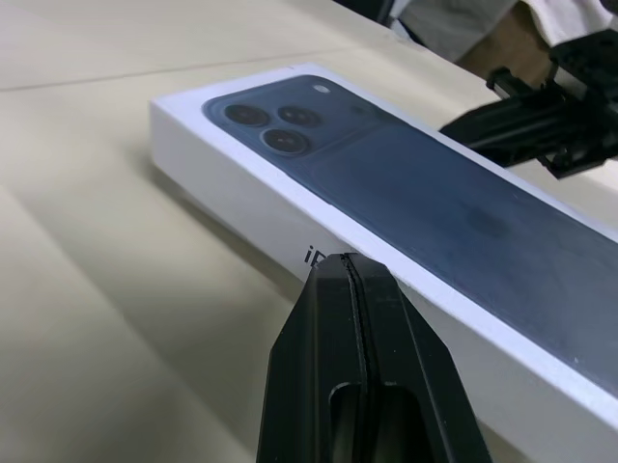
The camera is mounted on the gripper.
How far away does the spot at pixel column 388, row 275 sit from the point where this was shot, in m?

It's about 0.083 metres away.

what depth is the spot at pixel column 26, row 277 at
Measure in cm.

11.2 centimetres or so.

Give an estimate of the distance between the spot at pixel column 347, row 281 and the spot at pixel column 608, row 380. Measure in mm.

It's about 70 millimetres.

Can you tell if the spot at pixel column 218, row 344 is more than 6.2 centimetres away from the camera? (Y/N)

Y.

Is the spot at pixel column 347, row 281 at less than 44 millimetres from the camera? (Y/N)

N.

